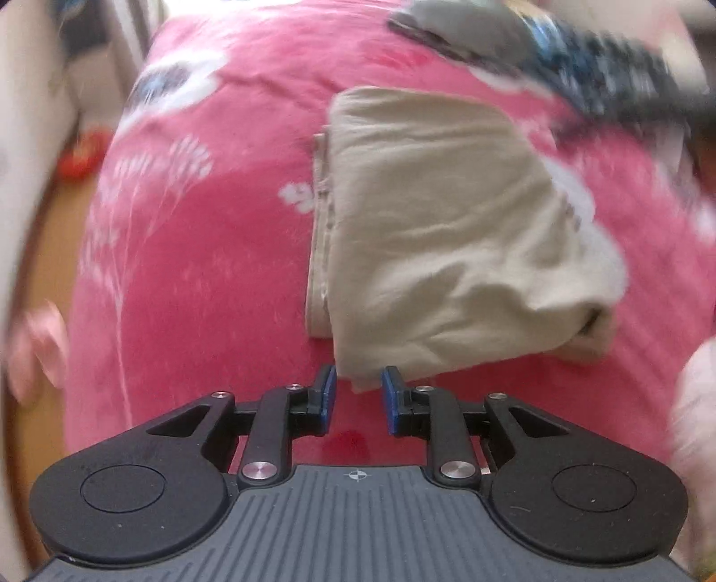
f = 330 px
If you measured straight from the grey cloth at (456, 23) to the folded beige cloth garment at (430, 233) with a ruler, what would you get? Give it in centimetres.
54.7 cm
How far into the scene is the grey cloth at (456, 23), counting from the camera? Give it in centimetres.
45.8 cm
Does the surface at (528, 153) appear closer to the camera than the surface at (120, 421) in this picture? Reply YES or NO.
NO
